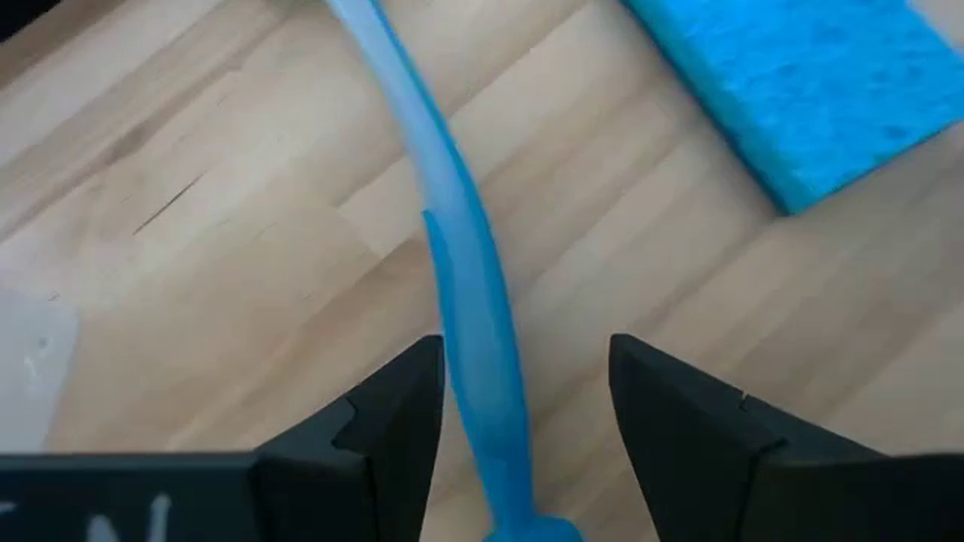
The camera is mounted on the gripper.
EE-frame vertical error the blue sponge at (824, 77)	0.062 metres up
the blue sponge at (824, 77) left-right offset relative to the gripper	0.088 metres to the right
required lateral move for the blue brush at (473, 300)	left
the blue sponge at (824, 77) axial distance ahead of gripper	0.054 metres
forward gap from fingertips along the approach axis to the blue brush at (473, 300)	0.018 metres
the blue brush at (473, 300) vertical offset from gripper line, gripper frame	0.007 metres up
